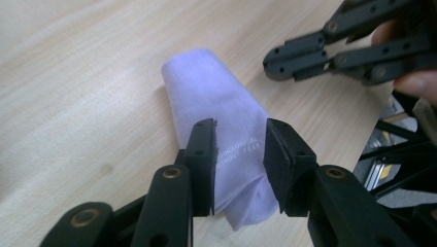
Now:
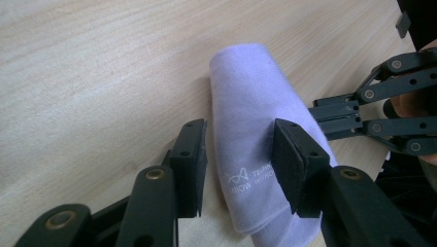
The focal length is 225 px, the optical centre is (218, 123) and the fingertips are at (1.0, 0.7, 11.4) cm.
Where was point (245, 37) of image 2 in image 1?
[201, 42]
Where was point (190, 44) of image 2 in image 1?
[148, 58]
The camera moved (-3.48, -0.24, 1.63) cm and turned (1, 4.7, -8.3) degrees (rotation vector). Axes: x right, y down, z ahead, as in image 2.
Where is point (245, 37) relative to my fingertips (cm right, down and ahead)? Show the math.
Same point in image 1: (201, 42)
Lens distortion: small
Without the rotation = (201, 42) rotated by (-1, -4.7, 8.3) degrees = (194, 43)
Parallax in x = 194 − 245 = -51 px
Pixels from centre = 194 − 218 = -24 px
Depth = (focal length × move right − pixels from centre × move ahead) ÷ parallax = (225 × (-3.48) − (-24) × 1.63) ÷ (-51) = (-783 − (-39.12)) ÷ (-51) = -743.88 ÷ (-51) = 14.6 cm
Right of the camera = (x − centre x) × depth ÷ focal length = (245 − 218) × 14.6 ÷ 225 = 1.8 cm
Down from the camera = (y − centre y) × depth ÷ focal length = (37 − 123) × 14.6 ÷ 225 = -5.6 cm
From the fingertips = (right, down, depth) − fingertips = (1.8, -5.6, 14.6) − (1.0, 0.7, 11.4) = (0.8, -6.3, 3.2) cm
Is that point where the fingertips would close? no
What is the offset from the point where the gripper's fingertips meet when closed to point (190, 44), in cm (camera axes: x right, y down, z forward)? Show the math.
Same point in image 1: (148, 58)
Lens distortion: small
Without the rotation = (148, 58) rotated by (-1, -4.7, 8.3) degrees = (138, 50)
Parallax in x = 138 − 190 = -52 px
Pixels from centre = 138 − 218 = -80 px
Depth = (focal length × move right − pixels from centre × move ahead) ÷ parallax = (225 × (-3.48) − (-80) × 1.63) ÷ (-52) = (-783 − (-130.4)) ÷ (-52) = -652.6 ÷ (-52) = 12.6 cm
Right of the camera = (x − centre x) × depth ÷ focal length = (190 − 218) × 12.6 ÷ 225 = -1.6 cm
Down from the camera = (y − centre y) × depth ÷ focal length = (44 − 123) × 12.6 ÷ 225 = -4.4 cm
From the fingertips = (right, down, depth) − fingertips = (-1.6, -4.4, 12.6) − (1.0, 0.7, 11.4) = (-2.6, -5.1, 1.2) cm
Is that point where the fingertips would close? no
